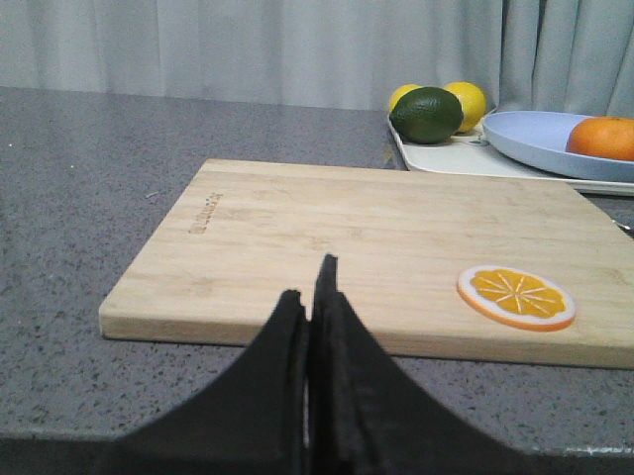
The image puts pixel (x=525, y=131) at a depth of six hundred twenty-five millimetres.
The depth gap between pixel (x=247, y=415) and the farther pixel (x=455, y=296) is one hundred ninety-four millimetres.
Of the two, pixel (x=90, y=417) and pixel (x=291, y=180), the farther is pixel (x=291, y=180).
Between pixel (x=145, y=194) and pixel (x=125, y=406), the more distant from the lens is pixel (x=145, y=194).
distance from pixel (x=90, y=417) to pixel (x=455, y=296) is roughly one hundred seventy-nine millimetres
